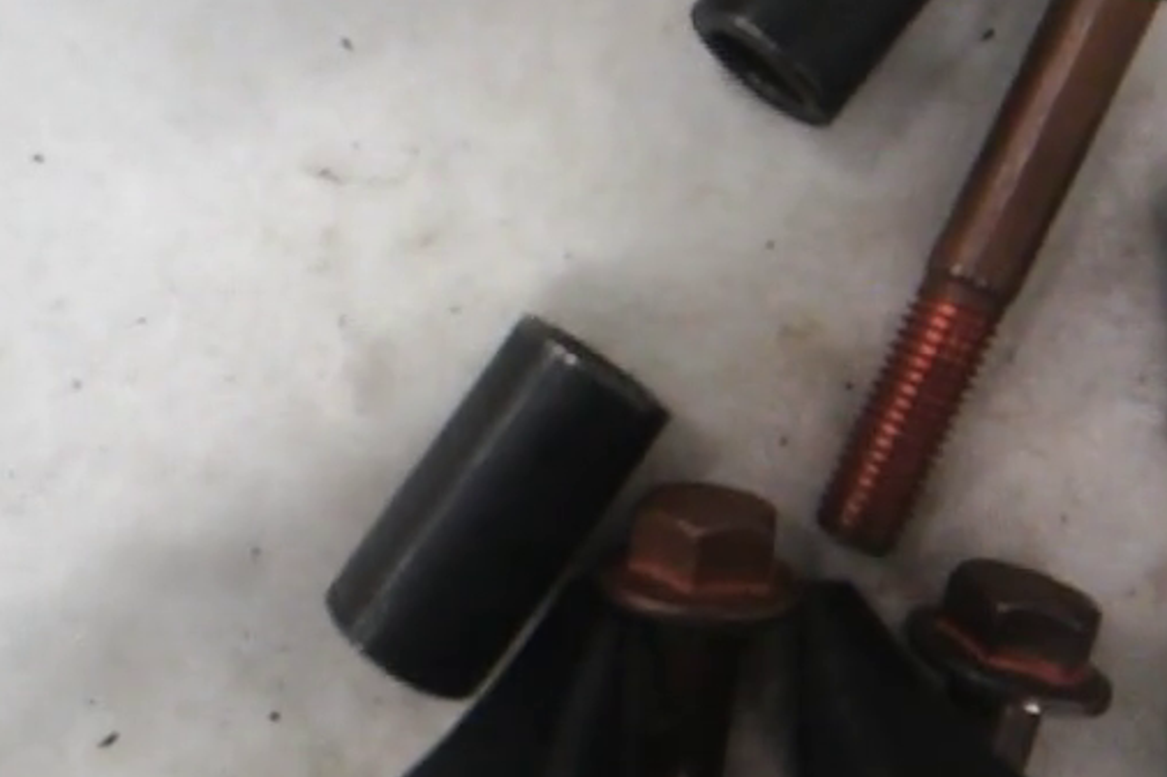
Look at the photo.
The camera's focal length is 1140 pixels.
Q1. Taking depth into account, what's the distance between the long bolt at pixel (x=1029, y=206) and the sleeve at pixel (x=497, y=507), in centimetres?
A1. around 5.7 centimetres

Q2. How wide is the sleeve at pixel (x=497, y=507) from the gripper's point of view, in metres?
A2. around 0.016 metres

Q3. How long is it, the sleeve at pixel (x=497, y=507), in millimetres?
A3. around 33 millimetres

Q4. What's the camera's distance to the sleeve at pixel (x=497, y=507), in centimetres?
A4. around 10.0 centimetres

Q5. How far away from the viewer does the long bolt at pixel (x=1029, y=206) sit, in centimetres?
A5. around 10.9 centimetres

